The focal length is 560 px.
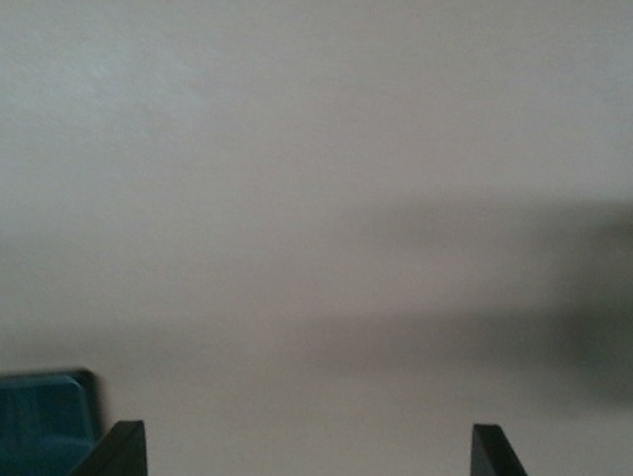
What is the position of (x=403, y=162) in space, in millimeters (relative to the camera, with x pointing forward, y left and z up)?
(339, -53, 46)

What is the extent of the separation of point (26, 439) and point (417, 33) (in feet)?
1.178

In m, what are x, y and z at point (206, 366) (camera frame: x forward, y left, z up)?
(0.371, 0.072, -0.085)

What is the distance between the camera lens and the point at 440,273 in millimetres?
349

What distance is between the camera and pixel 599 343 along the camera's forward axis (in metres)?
0.349

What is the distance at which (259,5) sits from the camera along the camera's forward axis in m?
0.329

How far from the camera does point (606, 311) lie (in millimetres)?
345

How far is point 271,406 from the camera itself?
0.373 m

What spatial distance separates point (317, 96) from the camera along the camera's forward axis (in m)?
0.336

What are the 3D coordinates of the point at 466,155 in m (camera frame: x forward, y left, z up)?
(0.335, -0.092, 0.051)

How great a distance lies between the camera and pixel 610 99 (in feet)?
1.060

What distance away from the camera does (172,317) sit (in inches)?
14.43

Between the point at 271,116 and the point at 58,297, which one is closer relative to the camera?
the point at 271,116

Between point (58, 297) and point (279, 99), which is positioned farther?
point (58, 297)

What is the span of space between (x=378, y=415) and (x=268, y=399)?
2.93 inches

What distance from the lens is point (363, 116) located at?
1.102 ft

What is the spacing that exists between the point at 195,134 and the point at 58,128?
8.6 centimetres

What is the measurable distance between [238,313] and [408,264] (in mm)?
114

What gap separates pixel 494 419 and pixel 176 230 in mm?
243

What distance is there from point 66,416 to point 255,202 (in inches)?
7.34

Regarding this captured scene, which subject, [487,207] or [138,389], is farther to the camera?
[138,389]
